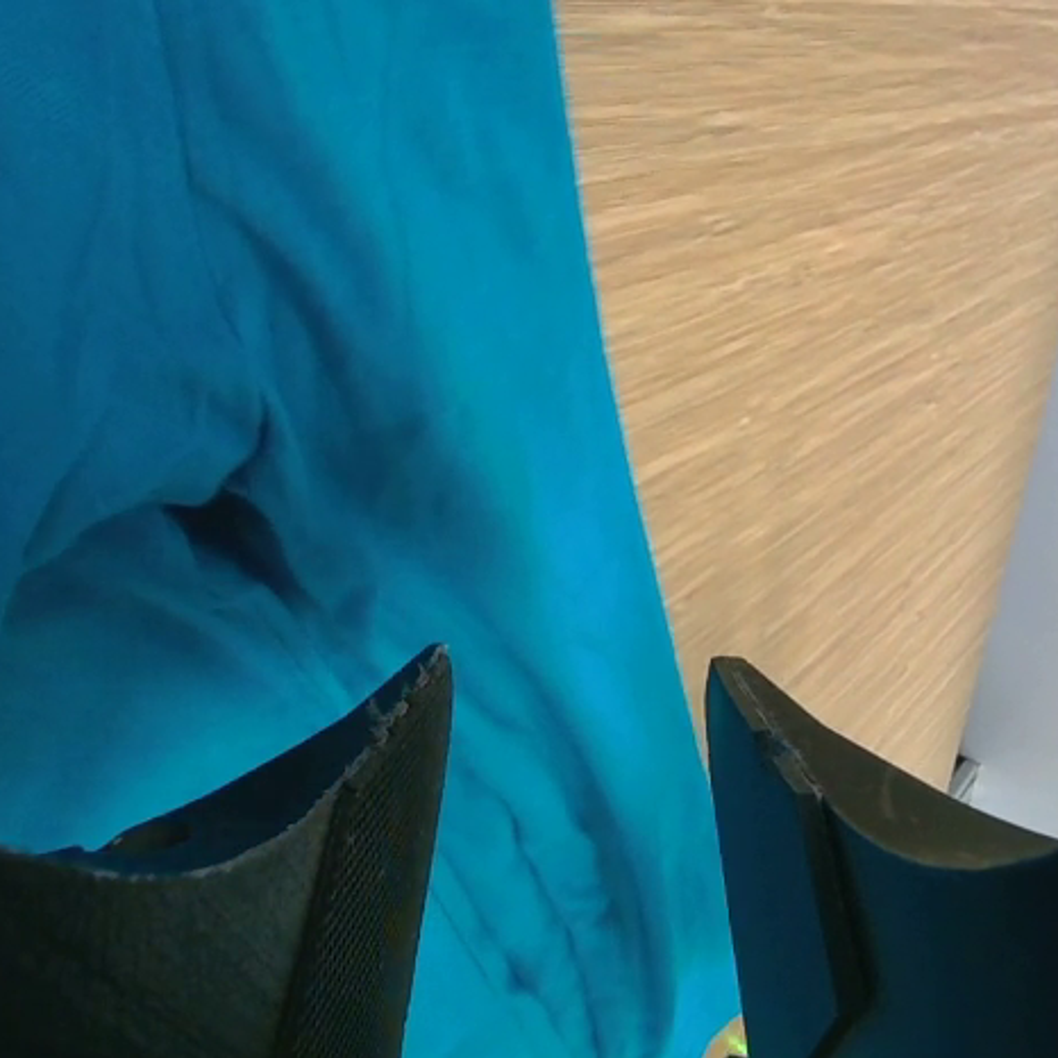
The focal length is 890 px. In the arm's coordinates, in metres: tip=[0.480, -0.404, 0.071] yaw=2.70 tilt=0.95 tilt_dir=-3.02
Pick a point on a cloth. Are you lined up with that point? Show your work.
Cloth: pixel (246, 409)
Going straight down, the gripper lands at: (441, 595)
Offset right in the image ≈ -0.037 m
Offset up in the image ≈ 0.046 m
Image right, in the arm's axes = (cos(yaw), sin(yaw)) = (cos(2.70), sin(2.70)) = (-0.904, 0.427)
Image up, in the arm's axes = (-sin(yaw), cos(yaw)) = (-0.427, -0.904)
Move = offset right * image right + offset up * image up = -0.037 * (-0.904, 0.427) + 0.046 * (-0.427, -0.904) = (0.014, -0.057) m
Goal = tip + move = (0.480, -0.404) + (0.014, -0.057) = (0.494, -0.461) m
Length of the move = sqrt(0.014^2 + (-0.057)^2) = 0.059 m
Lined up (within 0.02 m)? 0.059 >= 0.02, so no
